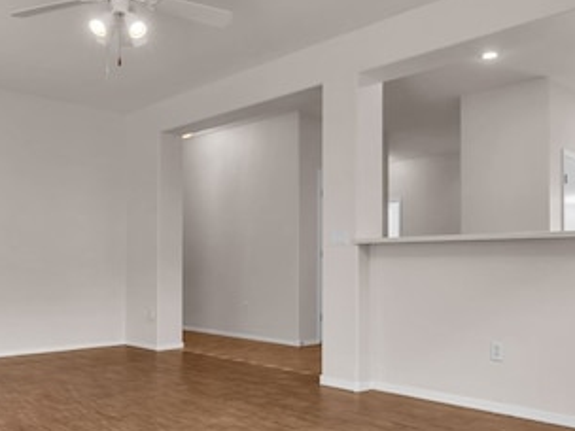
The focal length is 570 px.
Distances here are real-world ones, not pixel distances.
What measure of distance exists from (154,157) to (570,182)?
174 inches

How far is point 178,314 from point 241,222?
5.43ft

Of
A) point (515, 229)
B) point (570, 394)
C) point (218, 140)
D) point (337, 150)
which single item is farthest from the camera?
point (218, 140)

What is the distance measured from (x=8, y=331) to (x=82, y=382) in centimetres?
180

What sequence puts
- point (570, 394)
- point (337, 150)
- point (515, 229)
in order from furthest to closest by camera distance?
point (515, 229), point (337, 150), point (570, 394)

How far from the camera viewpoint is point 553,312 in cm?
355

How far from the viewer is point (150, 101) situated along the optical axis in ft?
20.9

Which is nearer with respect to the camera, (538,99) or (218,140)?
(538,99)

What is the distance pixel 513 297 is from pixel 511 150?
8.88 ft

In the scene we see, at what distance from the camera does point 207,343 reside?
6.73 meters

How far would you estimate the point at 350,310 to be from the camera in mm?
4306

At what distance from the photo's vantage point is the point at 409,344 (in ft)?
13.7

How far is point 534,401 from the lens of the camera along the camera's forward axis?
3561 millimetres

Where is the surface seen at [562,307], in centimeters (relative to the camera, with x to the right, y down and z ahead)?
(165, 57, 352)

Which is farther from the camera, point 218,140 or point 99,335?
point 218,140

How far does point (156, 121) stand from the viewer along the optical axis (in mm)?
6424

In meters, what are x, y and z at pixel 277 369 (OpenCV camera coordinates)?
(-0.10, 1.42, 5.11)

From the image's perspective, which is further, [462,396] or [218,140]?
[218,140]

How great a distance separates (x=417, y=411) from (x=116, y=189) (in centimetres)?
451

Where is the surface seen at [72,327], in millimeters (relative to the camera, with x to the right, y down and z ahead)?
(-2439, 1279, 6189)

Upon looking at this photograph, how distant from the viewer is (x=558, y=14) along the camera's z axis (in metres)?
3.40

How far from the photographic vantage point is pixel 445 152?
31.3 feet

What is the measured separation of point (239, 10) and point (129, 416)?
280 centimetres
